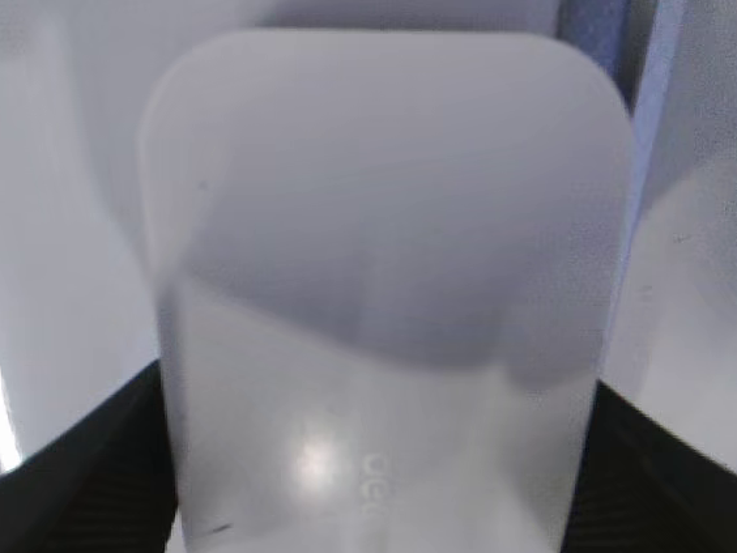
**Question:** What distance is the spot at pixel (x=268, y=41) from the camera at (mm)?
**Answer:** It's roughly 79 mm from the lens.

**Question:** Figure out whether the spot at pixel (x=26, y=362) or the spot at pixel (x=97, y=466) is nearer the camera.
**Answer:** Looks like the spot at pixel (x=97, y=466).

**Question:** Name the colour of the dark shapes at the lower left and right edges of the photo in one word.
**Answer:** Black

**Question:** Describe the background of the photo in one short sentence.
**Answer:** The background is a blurry, pale grey surface with shadows and a bluish strip at the upper right.

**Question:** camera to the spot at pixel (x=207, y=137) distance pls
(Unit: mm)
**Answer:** The spot at pixel (x=207, y=137) sits about 83 mm away.

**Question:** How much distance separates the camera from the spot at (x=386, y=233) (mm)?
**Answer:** That's 88 mm.

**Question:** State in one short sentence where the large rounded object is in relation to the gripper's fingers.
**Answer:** The large rounded object is between the gripper's two fingers.

